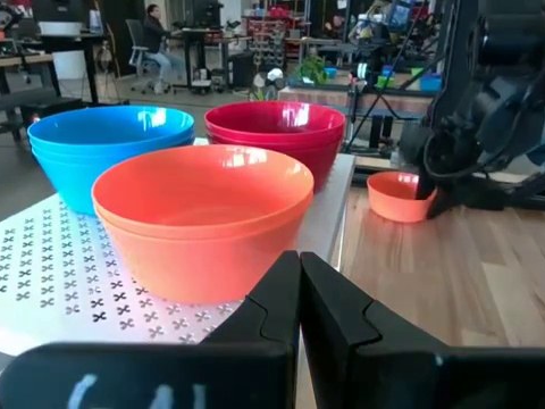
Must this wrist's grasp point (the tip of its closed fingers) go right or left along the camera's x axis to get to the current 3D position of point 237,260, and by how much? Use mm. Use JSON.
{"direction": "left", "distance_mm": 26}

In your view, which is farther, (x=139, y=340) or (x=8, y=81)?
(x=8, y=81)

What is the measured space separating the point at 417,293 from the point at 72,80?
14.135ft

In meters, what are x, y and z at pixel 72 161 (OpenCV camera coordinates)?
(-0.135, -0.029, 0.245)

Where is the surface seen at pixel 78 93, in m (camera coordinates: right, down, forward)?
(-2.038, -1.164, 3.837)

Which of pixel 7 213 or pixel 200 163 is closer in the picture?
pixel 200 163

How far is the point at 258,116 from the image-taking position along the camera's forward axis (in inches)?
14.01

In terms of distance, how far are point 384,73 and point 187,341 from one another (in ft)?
6.595

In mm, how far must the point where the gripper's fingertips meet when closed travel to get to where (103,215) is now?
104

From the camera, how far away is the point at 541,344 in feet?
1.222

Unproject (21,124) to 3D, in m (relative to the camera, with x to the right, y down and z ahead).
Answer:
(-2.168, -0.690, 3.131)

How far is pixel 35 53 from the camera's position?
330.7 cm

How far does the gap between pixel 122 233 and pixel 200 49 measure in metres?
5.316

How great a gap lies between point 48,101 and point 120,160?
3.547m

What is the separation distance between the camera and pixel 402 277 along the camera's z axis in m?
0.472

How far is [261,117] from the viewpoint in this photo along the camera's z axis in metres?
0.357

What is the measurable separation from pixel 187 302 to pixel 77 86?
4.386 m

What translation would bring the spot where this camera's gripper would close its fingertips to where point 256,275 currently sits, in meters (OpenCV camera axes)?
(-0.018, 0.016, 0.076)

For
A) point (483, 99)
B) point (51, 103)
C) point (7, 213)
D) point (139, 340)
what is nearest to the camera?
point (139, 340)

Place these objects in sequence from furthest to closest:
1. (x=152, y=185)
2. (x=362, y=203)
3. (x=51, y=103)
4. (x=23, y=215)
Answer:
(x=51, y=103) → (x=362, y=203) → (x=23, y=215) → (x=152, y=185)

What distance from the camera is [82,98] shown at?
3805 millimetres

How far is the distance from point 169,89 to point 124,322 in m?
5.502

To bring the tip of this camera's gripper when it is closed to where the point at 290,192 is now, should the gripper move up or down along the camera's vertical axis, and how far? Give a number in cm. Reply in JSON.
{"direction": "up", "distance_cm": 2.7}

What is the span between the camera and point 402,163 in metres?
0.796

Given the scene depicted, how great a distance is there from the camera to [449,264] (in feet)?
1.638

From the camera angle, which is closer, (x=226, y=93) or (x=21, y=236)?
(x=21, y=236)

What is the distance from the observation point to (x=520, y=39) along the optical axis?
0.390m
